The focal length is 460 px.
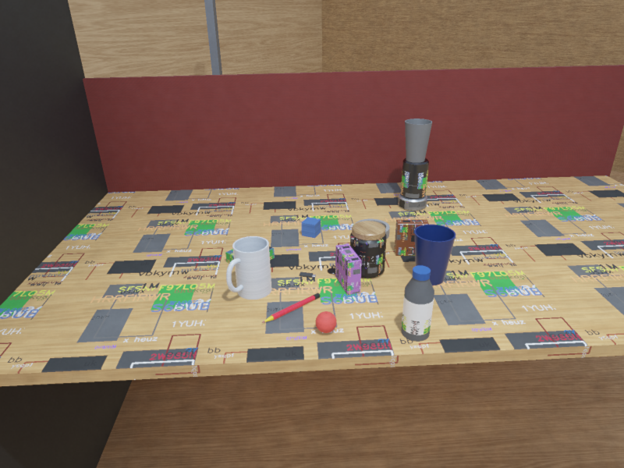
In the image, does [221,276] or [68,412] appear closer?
[221,276]

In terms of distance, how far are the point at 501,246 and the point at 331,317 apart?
0.555m

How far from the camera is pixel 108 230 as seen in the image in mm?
1287

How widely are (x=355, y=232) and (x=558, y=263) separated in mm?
496

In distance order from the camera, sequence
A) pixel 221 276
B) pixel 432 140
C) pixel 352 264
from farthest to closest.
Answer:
1. pixel 432 140
2. pixel 221 276
3. pixel 352 264

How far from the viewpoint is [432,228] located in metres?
1.022

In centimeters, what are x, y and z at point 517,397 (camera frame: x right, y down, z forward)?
(71.3, 56.7, 160.4)

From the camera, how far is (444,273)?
1000mm

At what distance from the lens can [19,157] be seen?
1.052m

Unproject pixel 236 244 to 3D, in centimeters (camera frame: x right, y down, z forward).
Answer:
(-15.8, 2.2, 96.8)

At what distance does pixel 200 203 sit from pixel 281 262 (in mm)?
474

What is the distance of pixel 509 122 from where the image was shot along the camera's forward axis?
151.9 cm

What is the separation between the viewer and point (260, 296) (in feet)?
3.185

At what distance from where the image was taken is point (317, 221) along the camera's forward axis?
4.022ft

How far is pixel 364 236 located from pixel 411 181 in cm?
41.9

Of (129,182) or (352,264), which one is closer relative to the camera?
(352,264)

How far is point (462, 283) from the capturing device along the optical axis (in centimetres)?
101.2
